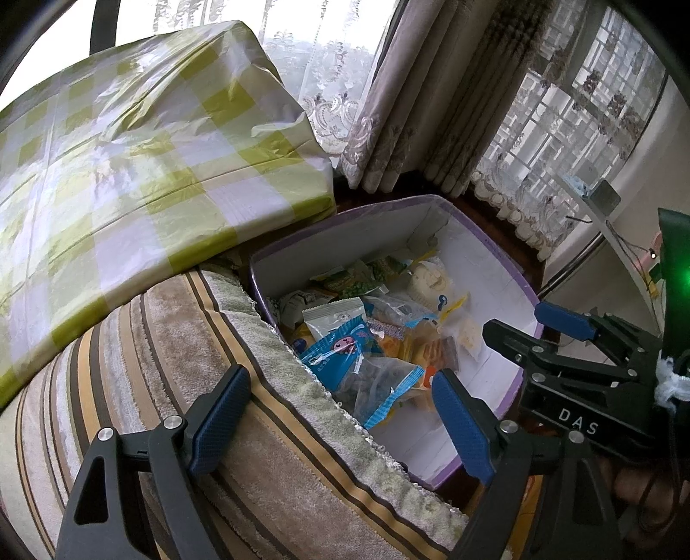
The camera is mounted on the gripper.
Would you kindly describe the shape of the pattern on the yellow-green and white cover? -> The pattern is made up of checks, or squares.
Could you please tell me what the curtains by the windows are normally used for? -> They are normally used to block light and give privacy.
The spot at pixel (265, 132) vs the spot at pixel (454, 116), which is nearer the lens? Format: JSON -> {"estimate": "spot at pixel (265, 132)"}
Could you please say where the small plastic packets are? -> The small plastic packets are in the white container with the purple rim.
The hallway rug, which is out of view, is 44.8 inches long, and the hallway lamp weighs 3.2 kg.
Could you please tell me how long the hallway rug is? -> 44.8 inches
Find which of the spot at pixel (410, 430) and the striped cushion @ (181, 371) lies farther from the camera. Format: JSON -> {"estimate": "spot at pixel (410, 430)"}
